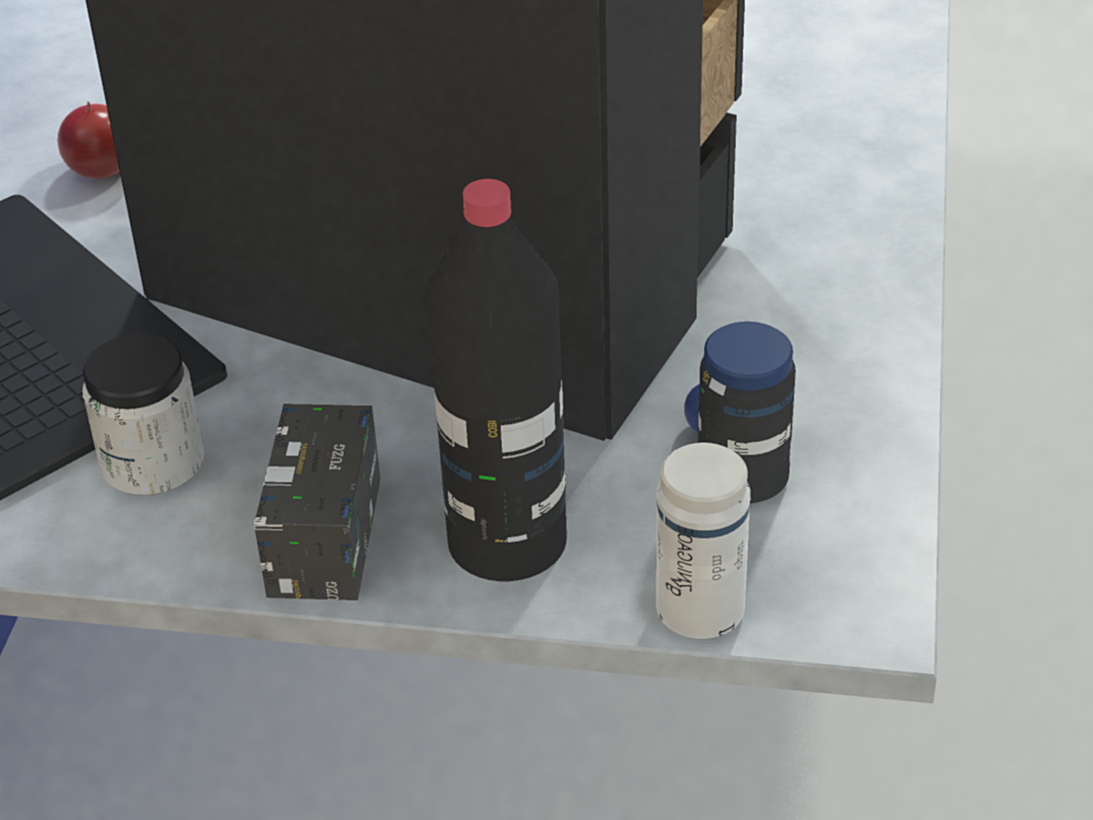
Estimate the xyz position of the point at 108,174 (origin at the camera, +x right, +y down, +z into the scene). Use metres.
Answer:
(-0.394, -0.212, 1.894)

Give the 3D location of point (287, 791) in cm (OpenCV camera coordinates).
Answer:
(-30.9, 45.4, 251.1)

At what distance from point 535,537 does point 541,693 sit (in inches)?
45.22

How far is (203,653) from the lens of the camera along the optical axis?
2681mm

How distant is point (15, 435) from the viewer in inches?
64.27

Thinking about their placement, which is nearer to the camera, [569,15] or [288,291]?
[569,15]

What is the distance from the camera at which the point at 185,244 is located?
1711 millimetres

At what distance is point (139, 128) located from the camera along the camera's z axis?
1649mm

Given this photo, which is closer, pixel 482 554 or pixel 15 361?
pixel 482 554

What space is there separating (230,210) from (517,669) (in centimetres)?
111.8

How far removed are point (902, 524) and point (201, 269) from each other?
0.603 meters

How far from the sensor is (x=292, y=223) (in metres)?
1.636

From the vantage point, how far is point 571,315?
5.112 ft

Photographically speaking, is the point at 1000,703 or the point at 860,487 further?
the point at 1000,703

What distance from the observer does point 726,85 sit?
5.538 feet

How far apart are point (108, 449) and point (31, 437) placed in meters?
0.098

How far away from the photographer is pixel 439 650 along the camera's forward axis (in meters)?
1.498

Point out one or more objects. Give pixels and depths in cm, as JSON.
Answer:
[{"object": "bottle", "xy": [498, 394], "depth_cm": 139.8}]
